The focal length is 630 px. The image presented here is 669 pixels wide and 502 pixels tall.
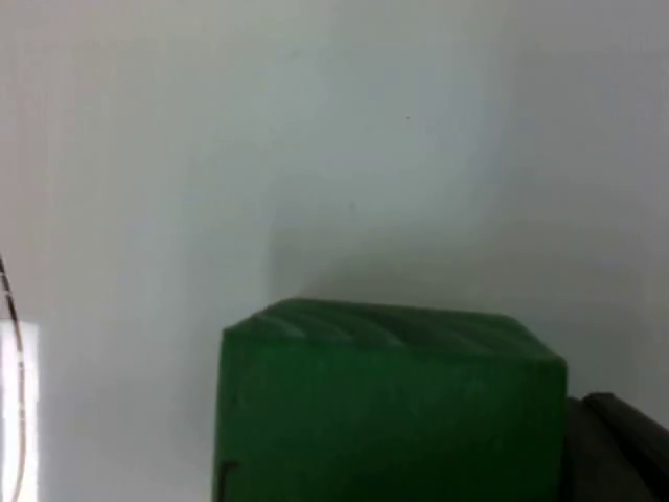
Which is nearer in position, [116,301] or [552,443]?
[552,443]

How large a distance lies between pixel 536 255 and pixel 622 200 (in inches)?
0.80

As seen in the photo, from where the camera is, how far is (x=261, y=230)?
143mm

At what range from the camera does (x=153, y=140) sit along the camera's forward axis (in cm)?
14.5

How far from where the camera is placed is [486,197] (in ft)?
0.445

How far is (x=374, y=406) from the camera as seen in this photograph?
0.093 metres

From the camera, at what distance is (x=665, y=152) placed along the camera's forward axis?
131mm

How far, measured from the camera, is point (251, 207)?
143mm

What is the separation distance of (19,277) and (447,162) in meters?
0.102

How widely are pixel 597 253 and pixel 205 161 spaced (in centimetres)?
8.7

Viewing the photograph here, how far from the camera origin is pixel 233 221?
143 mm

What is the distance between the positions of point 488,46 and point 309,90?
0.127 feet

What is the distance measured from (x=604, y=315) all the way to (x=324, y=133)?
7.1 cm

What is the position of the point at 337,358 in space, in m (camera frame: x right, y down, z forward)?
(0.001, 0.013, 0.094)

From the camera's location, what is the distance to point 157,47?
0.144 m

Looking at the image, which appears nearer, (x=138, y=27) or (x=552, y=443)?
(x=552, y=443)

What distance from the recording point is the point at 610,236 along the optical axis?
13.3cm

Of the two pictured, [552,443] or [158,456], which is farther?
[158,456]

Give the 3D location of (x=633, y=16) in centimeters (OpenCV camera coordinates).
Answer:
(6.1, -5.1, 13.0)

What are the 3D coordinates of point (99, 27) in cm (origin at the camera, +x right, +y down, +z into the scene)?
(-5.3, -5.5, 14.5)
